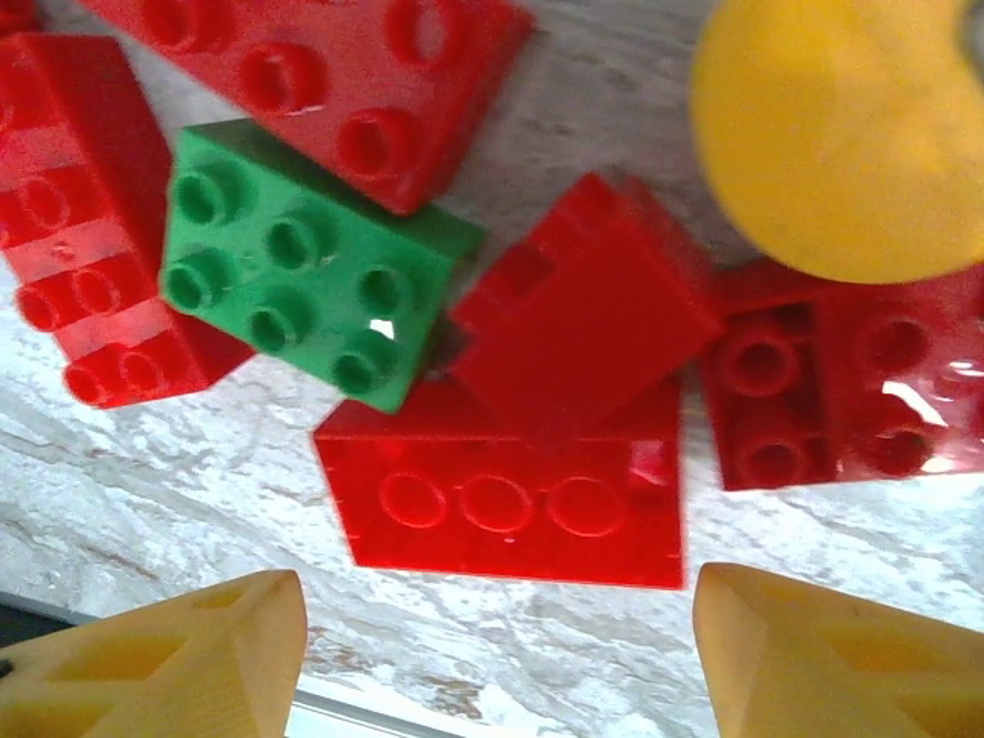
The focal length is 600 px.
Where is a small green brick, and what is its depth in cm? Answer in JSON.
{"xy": [282, 257], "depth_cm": 9.4}
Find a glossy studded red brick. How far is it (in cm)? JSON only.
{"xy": [595, 306], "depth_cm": 7.5}
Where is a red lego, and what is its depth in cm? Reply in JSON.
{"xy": [438, 491], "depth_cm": 10.8}
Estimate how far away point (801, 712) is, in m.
0.064
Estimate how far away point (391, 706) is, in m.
0.181
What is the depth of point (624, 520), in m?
0.102
